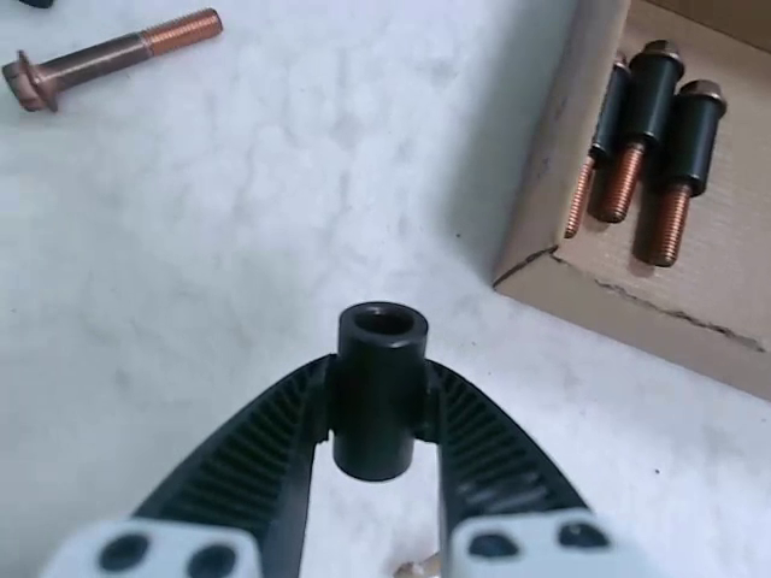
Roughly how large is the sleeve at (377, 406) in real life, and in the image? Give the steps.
Physical size ≈ 4.2 cm
Edge pixels: (374, 481), (383, 302)
Size in the image = √((383 − 374)² + (481 − 302)²) = 179 px
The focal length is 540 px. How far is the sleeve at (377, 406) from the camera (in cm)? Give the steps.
Distance = focal length × physical size / size in the image = 540 × 4.2 / 179 = 12.7 cm
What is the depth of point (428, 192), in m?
0.20
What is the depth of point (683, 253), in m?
0.21
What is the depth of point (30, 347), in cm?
17.0
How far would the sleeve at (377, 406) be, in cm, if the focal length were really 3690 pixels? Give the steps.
Distance = focal length × physical size / size in the image = 3690 × 4.2 / 179 = 86.6 cm
